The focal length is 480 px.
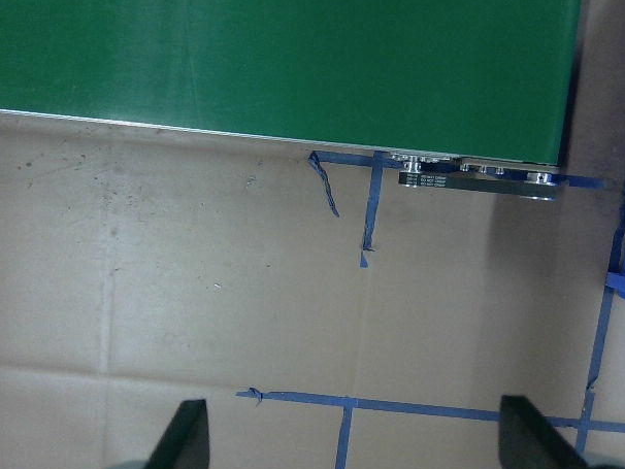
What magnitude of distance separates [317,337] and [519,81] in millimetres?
289

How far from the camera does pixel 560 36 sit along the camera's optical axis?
37.4 centimetres

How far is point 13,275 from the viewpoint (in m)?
0.47

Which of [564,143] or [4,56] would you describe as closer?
[4,56]

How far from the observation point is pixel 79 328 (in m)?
0.47

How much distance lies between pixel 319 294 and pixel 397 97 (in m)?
0.20

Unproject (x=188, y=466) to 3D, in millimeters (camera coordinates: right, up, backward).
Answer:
(-32, -60, -124)

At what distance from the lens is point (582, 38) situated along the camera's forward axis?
0.44 meters

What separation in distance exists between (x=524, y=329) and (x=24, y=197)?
50.1 cm

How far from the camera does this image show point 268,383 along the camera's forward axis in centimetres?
47.8

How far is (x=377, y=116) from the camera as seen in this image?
1.252 feet

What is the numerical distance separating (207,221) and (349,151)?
15.1cm

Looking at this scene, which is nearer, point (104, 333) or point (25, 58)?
point (25, 58)

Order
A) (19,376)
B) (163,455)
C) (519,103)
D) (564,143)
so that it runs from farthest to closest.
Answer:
1. (19,376)
2. (564,143)
3. (519,103)
4. (163,455)

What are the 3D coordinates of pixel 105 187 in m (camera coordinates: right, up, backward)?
(-0.197, 0.045, -0.459)

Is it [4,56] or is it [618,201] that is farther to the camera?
[618,201]

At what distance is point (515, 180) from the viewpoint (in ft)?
1.27

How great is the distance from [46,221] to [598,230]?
530mm

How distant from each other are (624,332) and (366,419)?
26.8cm

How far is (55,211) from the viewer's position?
1.516 ft

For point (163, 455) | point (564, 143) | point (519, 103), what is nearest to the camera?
point (163, 455)

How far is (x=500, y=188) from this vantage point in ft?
1.28

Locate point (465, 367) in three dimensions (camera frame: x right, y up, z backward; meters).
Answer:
(0.152, -0.132, -0.474)
